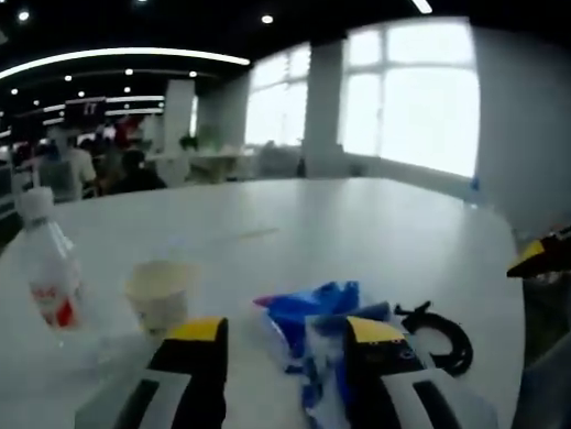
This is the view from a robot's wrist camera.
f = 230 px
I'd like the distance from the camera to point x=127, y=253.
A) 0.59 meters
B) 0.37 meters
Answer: B
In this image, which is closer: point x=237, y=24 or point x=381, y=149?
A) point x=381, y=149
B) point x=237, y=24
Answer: A
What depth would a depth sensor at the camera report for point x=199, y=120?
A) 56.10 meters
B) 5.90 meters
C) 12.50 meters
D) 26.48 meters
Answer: B
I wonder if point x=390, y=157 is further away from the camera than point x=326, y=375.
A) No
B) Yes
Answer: B
